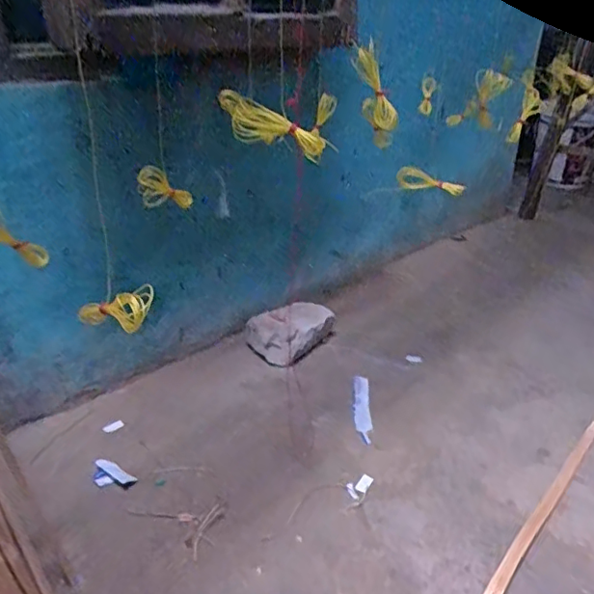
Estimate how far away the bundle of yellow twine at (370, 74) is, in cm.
63.4
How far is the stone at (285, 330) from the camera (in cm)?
129.0
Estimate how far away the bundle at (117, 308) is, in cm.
46.3
